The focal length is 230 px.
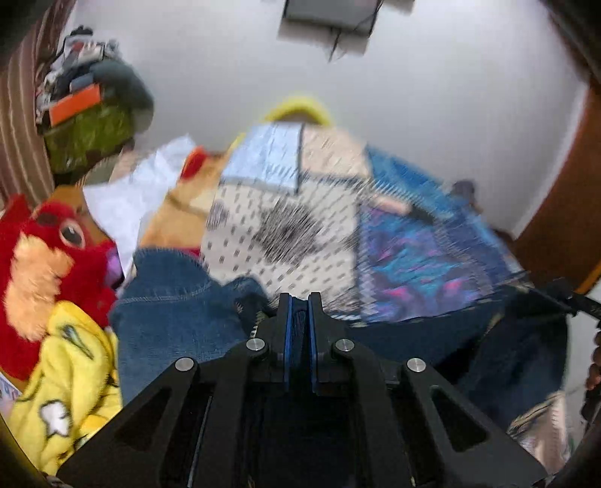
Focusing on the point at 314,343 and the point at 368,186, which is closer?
the point at 314,343

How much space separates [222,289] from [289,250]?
0.423 feet

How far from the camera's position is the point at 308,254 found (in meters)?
0.318

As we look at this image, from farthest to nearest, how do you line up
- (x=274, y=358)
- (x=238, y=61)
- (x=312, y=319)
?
(x=238, y=61), (x=312, y=319), (x=274, y=358)

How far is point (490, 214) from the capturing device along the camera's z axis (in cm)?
138.4

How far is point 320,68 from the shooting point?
85.7cm

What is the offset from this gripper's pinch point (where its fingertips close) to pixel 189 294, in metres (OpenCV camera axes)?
(-0.102, 0.013, 0.061)

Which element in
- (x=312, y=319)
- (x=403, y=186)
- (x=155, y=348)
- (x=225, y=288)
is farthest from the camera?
(x=403, y=186)

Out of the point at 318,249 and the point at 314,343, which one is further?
the point at 318,249

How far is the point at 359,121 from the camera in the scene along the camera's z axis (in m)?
1.043

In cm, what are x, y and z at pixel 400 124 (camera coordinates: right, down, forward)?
(53.1, -62.6, 103.1)

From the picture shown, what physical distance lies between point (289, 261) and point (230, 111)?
41.42 inches

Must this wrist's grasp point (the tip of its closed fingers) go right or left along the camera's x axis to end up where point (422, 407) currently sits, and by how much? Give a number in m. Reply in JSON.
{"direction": "right", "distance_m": 0.031}

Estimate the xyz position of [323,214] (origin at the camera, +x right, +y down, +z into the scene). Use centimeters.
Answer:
(3.4, -4.1, 34.0)

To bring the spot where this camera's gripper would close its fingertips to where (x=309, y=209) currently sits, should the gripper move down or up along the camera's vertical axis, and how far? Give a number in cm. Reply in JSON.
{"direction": "up", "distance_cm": 8.3}

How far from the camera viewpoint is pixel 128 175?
1.625ft

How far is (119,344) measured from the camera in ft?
0.448

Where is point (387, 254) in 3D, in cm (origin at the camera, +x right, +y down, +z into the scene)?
(12.9, 1.9, 32.7)

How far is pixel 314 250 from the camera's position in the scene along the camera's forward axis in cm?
32.2

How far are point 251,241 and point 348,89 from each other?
1020 mm

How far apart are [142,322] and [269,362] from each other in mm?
155

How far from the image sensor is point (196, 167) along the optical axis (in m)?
0.336

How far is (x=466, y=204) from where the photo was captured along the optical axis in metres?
0.472

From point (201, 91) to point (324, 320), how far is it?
4.161ft

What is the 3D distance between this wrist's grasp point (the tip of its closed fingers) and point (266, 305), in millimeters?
91

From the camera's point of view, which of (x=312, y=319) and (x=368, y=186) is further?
(x=368, y=186)
